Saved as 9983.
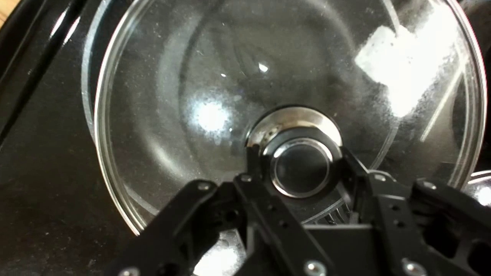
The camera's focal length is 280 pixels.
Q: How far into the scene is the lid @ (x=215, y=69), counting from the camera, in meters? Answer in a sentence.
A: The lid @ (x=215, y=69) has a depth from the camera of 0.246 m.
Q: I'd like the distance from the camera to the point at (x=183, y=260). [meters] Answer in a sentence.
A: The distance from the camera to the point at (x=183, y=260) comes out to 0.084 m.
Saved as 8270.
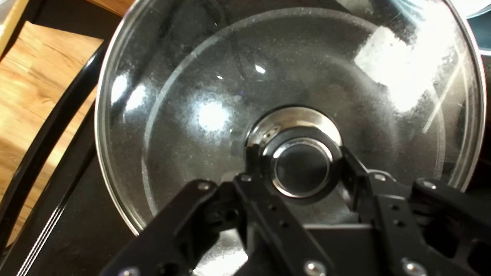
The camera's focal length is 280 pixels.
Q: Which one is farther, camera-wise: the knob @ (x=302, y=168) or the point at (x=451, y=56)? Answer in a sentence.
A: For the knob @ (x=302, y=168) versus the point at (x=451, y=56), the deeper object is the point at (x=451, y=56).
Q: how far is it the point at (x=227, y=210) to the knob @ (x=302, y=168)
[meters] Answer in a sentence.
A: The estimated distance from the knob @ (x=302, y=168) to the point at (x=227, y=210) is 0.055 m.
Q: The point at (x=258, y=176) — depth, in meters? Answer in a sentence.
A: The point at (x=258, y=176) is at a depth of 0.136 m.
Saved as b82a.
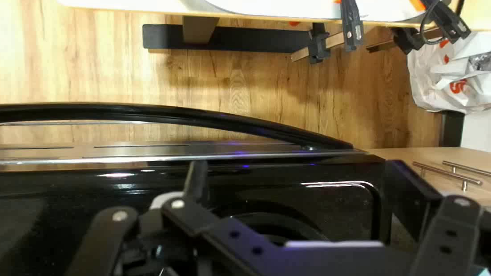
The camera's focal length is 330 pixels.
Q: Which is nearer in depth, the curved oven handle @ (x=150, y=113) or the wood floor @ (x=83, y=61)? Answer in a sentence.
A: In this photo, of the curved oven handle @ (x=150, y=113) and the wood floor @ (x=83, y=61), the one closer to the camera is the curved oven handle.
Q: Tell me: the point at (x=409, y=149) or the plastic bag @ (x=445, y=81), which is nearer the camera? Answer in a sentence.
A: Measured from the camera, the closer of the point at (x=409, y=149) and the plastic bag @ (x=445, y=81) is the plastic bag @ (x=445, y=81).
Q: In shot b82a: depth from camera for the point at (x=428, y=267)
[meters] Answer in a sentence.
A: From where the picture was taken, the point at (x=428, y=267) is about 0.077 m away.
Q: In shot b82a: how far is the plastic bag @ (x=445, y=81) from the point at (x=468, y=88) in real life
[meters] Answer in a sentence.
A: The Euclidean distance from the point at (x=468, y=88) to the plastic bag @ (x=445, y=81) measures 0.072 m.
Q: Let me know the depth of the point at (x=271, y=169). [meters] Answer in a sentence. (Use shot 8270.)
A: The camera depth at the point at (x=271, y=169) is 0.154 m.
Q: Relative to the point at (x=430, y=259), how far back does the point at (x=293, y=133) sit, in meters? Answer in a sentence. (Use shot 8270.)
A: From the camera, the point at (x=293, y=133) is more distant than the point at (x=430, y=259) by 0.083 m.
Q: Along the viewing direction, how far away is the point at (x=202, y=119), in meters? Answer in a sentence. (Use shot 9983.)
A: The point at (x=202, y=119) is at a depth of 0.254 m.
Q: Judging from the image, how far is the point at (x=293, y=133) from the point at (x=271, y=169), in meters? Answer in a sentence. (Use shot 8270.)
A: In the real scene, the point at (x=293, y=133) and the point at (x=271, y=169) are separated by 0.023 m, point to point.
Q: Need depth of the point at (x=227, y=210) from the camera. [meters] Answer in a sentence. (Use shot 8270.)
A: The estimated depth of the point at (x=227, y=210) from the camera is 0.117 m.
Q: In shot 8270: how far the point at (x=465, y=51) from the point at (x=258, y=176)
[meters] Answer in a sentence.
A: Taking depth into account, the point at (x=465, y=51) and the point at (x=258, y=176) are 0.174 m apart.
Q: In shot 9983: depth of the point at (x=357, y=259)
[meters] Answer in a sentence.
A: The distance from the camera to the point at (x=357, y=259) is 0.083 m.
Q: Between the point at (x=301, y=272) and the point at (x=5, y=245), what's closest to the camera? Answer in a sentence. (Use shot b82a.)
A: The nearer to the camera, of the point at (x=301, y=272) and the point at (x=5, y=245), is the point at (x=301, y=272).
